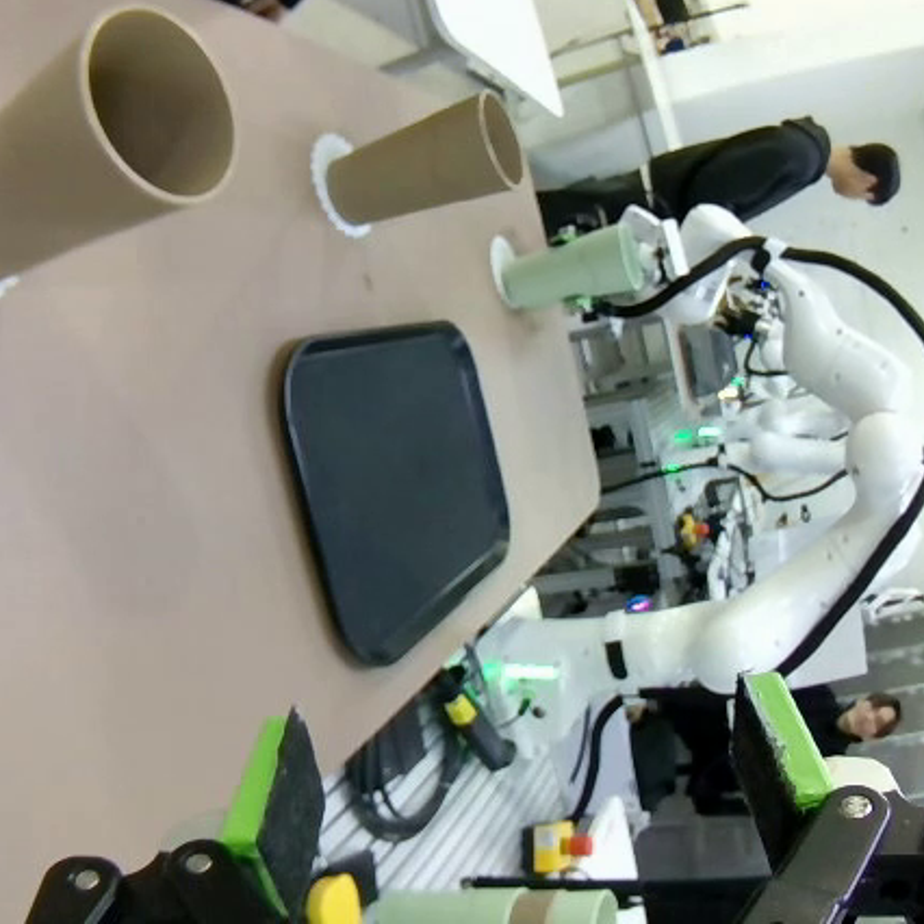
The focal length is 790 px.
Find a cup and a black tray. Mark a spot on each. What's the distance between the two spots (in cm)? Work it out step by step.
Cup: pixel (3, 209), depth: about 27.3 cm
Black tray: pixel (393, 463), depth: about 68.8 cm
Difference across the image: about 17.2 cm
Depth difference = 68.8 - 27.3 = 41.5 cm
Straight-line distance = sqrt(difference across the image^2 + depth difference^2) = sqrt(17.2^2 + 41.5^2) = 44.9 cm
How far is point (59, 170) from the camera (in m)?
0.25
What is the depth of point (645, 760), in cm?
244.8
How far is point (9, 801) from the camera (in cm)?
29.8
